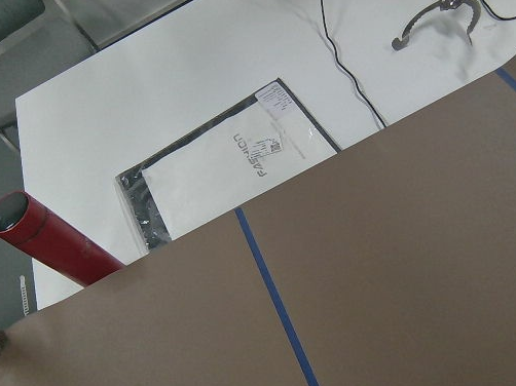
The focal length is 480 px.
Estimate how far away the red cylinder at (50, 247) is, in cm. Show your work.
Physical size ≈ 5.7 cm
Edge pixels: (41, 261), (67, 224)
Apparent size = √((67 - 41)² + (261 - 224)²) = 45 px
Depth = focal length · physical size / apparent size = 480 · 5.7 / 45 = 60.8 cm
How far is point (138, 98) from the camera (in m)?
0.991
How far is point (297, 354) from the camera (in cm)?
53.4
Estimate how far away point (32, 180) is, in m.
0.960
